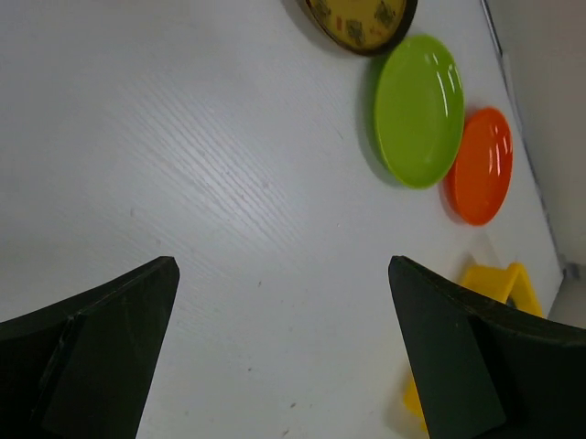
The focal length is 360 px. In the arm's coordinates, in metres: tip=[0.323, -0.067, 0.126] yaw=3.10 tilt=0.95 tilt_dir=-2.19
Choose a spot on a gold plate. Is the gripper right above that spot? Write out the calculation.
Gold plate: at (364, 26)
Spot straight below the gripper: (182, 229)
Offset right in the image ≈ 0.165 m
Offset up in the image ≈ 0.163 m
Image right, in the arm's axes = (cos(yaw), sin(yaw)) = (cos(3.10), sin(3.10)) = (-0.999, 0.042)
Image up, in the arm's axes = (-sin(yaw), cos(yaw)) = (-0.042, -0.999)
Move = offset right × image right + offset up × image up = 0.165 × (-0.999, 0.042) + 0.163 × (-0.042, -0.999) = (-0.172, -0.156) m
New position = tip + move = (0.323, -0.067) + (-0.172, -0.156) = (0.151, -0.223) m
Length of the move = √((-0.172)² + (-0.156)²) = 0.232 m
Lined up (within 0.02 m)? 0.232 ≥ 0.02, so no
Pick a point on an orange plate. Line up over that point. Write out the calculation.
Orange plate: at (479, 177)
Spot straight below the gripper: (182, 229)
Offset right in the image ≈ 0.395 m
Offset up in the image ≈ 0.029 m
Image right, in the arm's axes = (cos(yaw), sin(yaw)) = (cos(3.10), sin(3.10)) = (-0.999, 0.042)
Image up, in the arm's axes = (-sin(yaw), cos(yaw)) = (-0.042, -0.999)
Move = offset right × image right + offset up × image up = 0.395 × (-0.999, 0.042) + 0.029 × (-0.042, -0.999) = (-0.396, -0.012) m
New position = tip + move = (0.323, -0.067) + (-0.396, -0.012) = (-0.073, -0.079) m
Length of the move = √((-0.396)² + (-0.012)²) = 0.396 m
Lined up already (within 0.02 m)? 0.396 ≥ 0.02, so no
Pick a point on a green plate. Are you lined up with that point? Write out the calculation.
Green plate: at (419, 95)
Spot straight below the gripper: (182, 229)
Offset right in the image ≈ 0.249 m
Offset up in the image ≈ 0.115 m
Image right, in the arm's axes = (cos(yaw), sin(yaw)) = (cos(3.10), sin(3.10)) = (-0.999, 0.042)
Image up, in the arm's axes = (-sin(yaw), cos(yaw)) = (-0.042, -0.999)
Move = offset right × image right + offset up × image up = 0.249 × (-0.999, 0.042) + 0.115 × (-0.042, -0.999) = (-0.254, -0.104) m
New position = tip + move = (0.323, -0.067) + (-0.254, -0.104) = (0.069, -0.171) m
Length of the move = √((-0.254)² + (-0.104)²) = 0.274 m
Lined up (within 0.02 m)? 0.274 ≥ 0.02, so no
